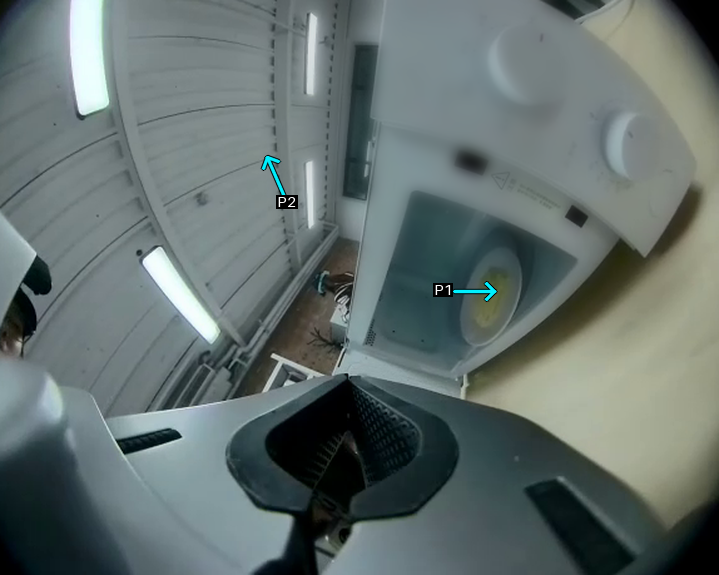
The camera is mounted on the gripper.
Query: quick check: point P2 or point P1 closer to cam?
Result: Closer: point P1
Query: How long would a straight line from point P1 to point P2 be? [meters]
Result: It comes to 3.03 m.
